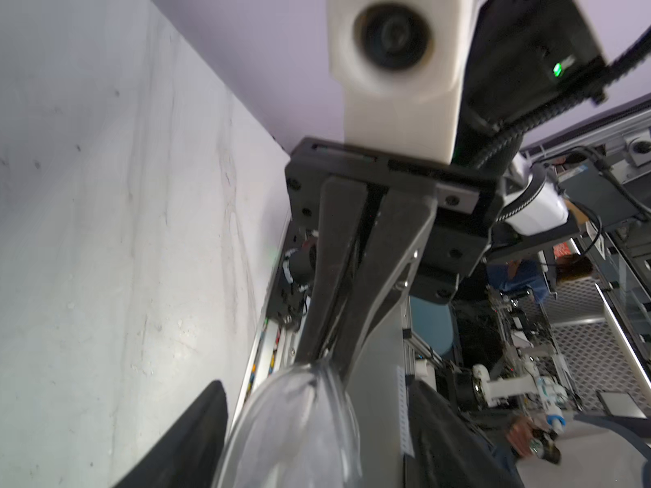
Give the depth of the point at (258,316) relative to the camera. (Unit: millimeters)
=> 415 millimeters
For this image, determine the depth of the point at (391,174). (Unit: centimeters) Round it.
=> 12 centimeters
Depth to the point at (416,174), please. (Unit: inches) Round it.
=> 5 inches
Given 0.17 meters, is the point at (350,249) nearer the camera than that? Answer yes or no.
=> yes
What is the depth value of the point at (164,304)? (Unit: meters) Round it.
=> 0.31 meters
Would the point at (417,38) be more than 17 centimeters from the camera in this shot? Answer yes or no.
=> no
